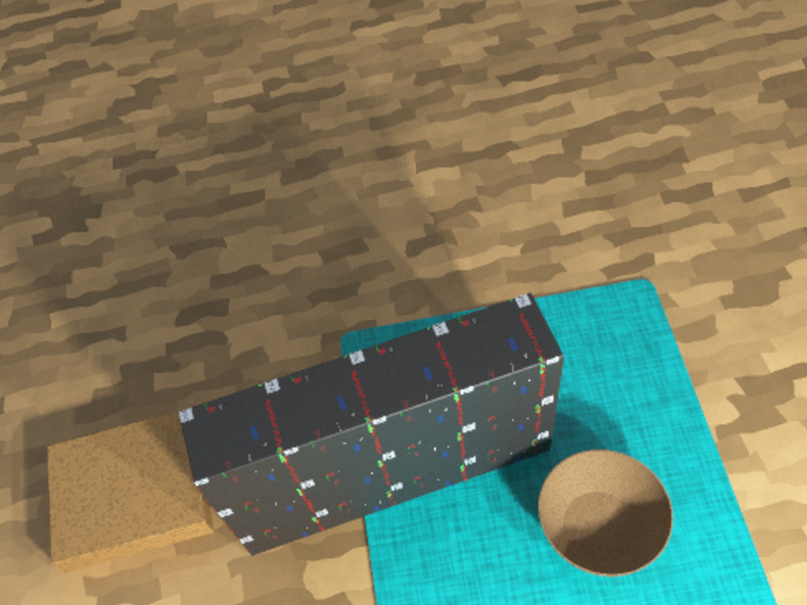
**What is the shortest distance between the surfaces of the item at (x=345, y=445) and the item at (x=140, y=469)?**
roughly 2.3 centimetres

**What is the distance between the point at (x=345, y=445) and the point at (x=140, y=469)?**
roughly 21.8 centimetres

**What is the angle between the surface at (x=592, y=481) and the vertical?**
roughly 38 degrees

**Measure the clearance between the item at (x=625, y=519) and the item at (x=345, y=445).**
roughly 2.5 centimetres

